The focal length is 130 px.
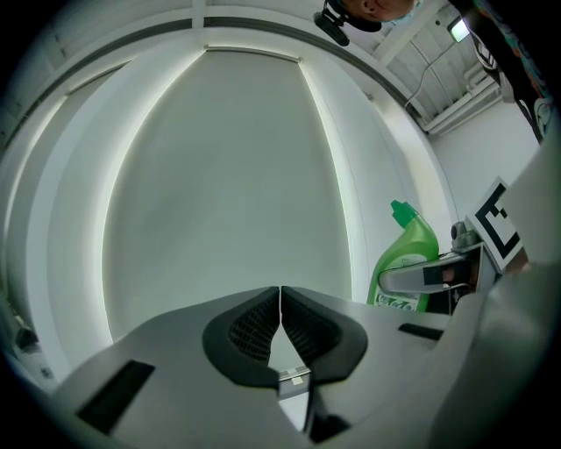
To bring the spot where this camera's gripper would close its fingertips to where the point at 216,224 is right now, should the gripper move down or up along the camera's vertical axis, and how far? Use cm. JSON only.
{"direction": "up", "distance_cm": 5.0}

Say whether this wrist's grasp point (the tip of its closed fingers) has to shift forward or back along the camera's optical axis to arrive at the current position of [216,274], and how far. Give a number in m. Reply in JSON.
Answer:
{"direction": "forward", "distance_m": 0.182}

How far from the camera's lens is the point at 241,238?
32.5 centimetres

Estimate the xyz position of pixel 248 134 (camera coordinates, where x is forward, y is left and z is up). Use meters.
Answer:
(0.388, 0.104, 0.299)

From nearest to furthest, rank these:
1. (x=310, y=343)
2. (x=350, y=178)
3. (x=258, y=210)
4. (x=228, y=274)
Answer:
(x=310, y=343) → (x=228, y=274) → (x=258, y=210) → (x=350, y=178)

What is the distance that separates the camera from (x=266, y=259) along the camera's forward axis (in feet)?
1.096

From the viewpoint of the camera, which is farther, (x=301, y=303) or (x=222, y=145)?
(x=222, y=145)

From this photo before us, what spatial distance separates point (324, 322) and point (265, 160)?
1.363ft

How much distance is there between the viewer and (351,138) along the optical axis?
0.397m

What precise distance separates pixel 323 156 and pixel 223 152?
358 mm

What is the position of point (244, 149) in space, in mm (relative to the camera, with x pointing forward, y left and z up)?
(373, 110, 231)

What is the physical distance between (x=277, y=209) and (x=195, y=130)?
0.380 meters

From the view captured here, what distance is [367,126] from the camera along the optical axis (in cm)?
34.9

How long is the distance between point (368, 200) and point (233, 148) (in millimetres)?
453

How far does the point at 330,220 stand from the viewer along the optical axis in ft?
1.359

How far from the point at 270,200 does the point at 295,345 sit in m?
0.329

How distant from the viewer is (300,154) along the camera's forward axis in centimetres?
43.0

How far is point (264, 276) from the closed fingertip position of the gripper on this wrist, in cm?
23.4

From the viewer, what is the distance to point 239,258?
0.316 m

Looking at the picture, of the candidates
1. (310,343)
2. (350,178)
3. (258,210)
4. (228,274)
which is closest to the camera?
(310,343)

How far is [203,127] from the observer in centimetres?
34.8

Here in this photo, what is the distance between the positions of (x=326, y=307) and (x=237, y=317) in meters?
0.052

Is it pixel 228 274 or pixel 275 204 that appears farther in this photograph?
pixel 275 204

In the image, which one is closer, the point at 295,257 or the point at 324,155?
the point at 295,257

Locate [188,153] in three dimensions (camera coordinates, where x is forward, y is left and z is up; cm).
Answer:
(32.1, 27.3, 21.1)

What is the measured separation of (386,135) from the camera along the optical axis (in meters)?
0.313

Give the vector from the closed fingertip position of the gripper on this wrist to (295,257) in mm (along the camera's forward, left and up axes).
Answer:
(247, -37, -40)
